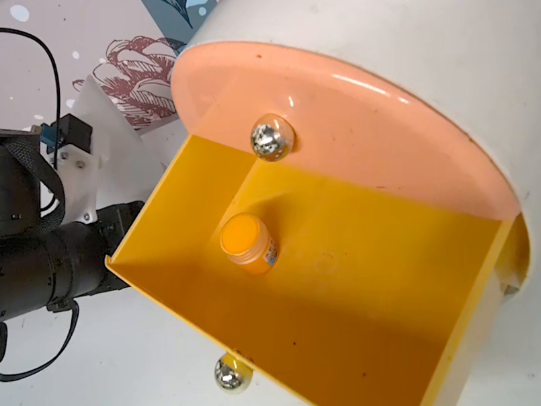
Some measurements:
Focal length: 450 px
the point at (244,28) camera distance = 22.4 cm
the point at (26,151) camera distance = 28.1 cm
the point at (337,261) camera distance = 31.8 cm
